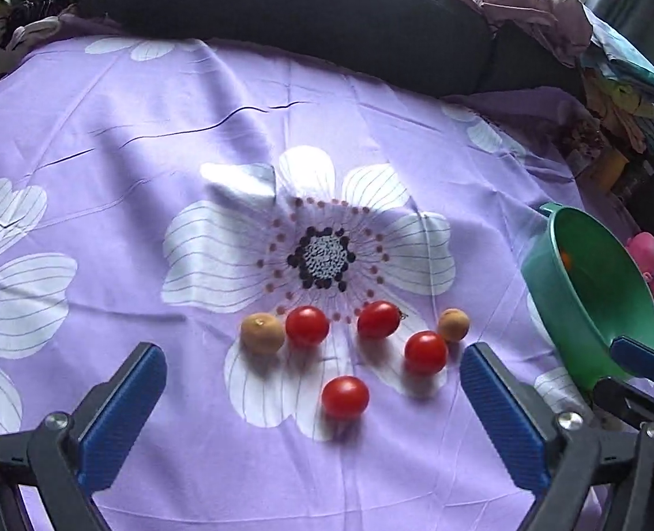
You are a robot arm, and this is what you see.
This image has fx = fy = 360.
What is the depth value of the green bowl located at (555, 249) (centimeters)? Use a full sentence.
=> Measured from the camera, the green bowl located at (555, 249) is 26.0 centimeters away.
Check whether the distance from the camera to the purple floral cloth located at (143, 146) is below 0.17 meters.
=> No.
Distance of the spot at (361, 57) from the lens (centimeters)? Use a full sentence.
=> The spot at (361, 57) has a depth from the camera of 50.9 centimeters.
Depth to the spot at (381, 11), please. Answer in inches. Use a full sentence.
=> From where the picture was taken, the spot at (381, 11) is about 18.2 inches away.
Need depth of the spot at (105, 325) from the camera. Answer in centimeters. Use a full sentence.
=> From the viewpoint of this photo, the spot at (105, 325) is 18.2 centimeters away.
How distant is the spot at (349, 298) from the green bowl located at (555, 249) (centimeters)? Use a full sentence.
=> As the crow flies, the green bowl located at (555, 249) to the spot at (349, 298) is 18.4 centimeters.
